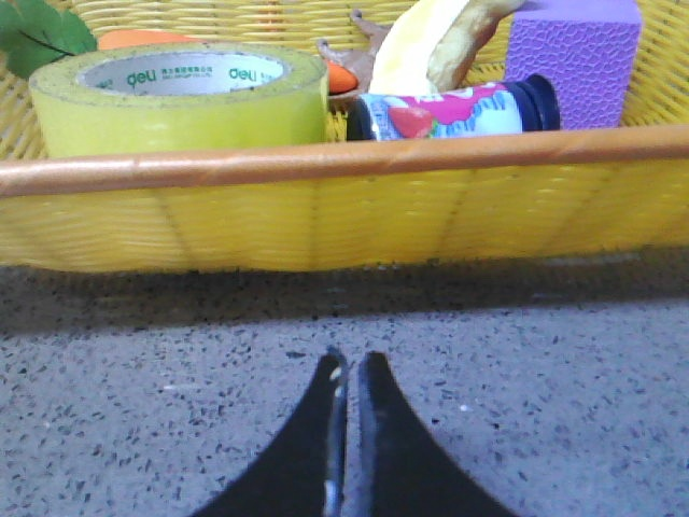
Could you work out the distance between point (546, 324) and point (369, 438)? (in m) No need to be exact. Format: JSON
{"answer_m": 0.13}
depth of point (13, 420)
(in m) No need to be exact. Format: JSON
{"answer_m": 0.15}
From the viewpoint of this shot, is point (369, 438) under 0.1 m away? Format: JSON
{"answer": true}
Not the pixel distance, the real one: how far is point (517, 358) from point (95, 136)? (in m) No need to be exact. Format: JSON
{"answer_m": 0.16}
